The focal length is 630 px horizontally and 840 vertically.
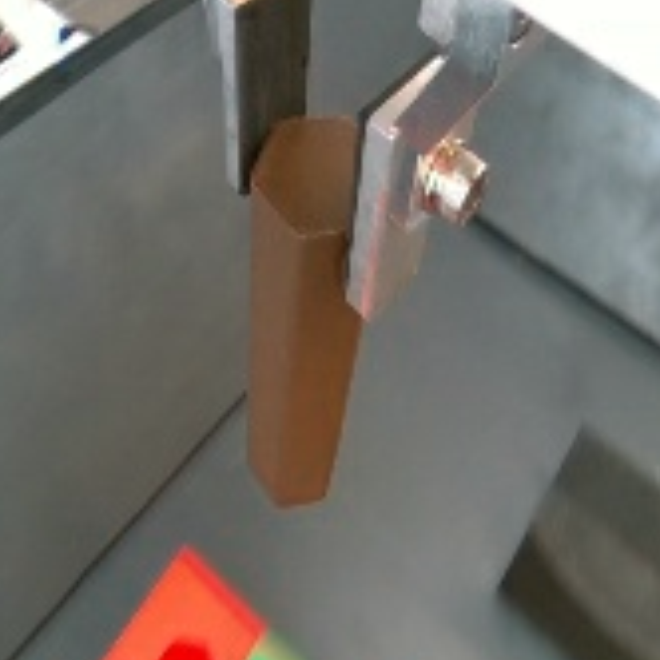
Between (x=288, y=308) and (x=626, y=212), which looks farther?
(x=626, y=212)

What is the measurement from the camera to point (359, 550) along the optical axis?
0.436 meters

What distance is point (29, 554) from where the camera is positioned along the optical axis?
38.3 cm

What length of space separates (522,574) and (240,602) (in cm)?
18.2

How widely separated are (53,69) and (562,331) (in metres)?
0.427

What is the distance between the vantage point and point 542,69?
1.883 feet

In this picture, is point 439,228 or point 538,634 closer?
point 538,634

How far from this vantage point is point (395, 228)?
0.412 feet

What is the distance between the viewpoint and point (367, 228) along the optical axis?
0.408 feet

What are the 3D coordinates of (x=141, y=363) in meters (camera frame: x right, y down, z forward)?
(-0.134, 0.018, 0.431)

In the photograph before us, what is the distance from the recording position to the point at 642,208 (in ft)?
1.763

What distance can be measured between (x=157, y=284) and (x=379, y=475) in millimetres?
194

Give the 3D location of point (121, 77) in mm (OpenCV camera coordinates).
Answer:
(-146, -133, 426)

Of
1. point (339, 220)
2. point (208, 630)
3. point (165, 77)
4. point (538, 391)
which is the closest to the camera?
point (339, 220)

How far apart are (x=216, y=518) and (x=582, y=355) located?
315 mm

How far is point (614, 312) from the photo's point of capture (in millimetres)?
544

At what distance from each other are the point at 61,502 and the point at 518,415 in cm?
34.1

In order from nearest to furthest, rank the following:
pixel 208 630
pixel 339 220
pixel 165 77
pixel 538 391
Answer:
pixel 339 220, pixel 208 630, pixel 165 77, pixel 538 391

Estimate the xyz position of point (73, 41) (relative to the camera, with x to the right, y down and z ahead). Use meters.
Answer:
(-0.271, -0.229, 0.638)

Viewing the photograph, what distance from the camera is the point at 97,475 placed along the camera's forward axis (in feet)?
1.349

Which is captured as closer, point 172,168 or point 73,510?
point 73,510

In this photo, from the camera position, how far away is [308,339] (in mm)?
160

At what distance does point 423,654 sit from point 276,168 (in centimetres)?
32.6
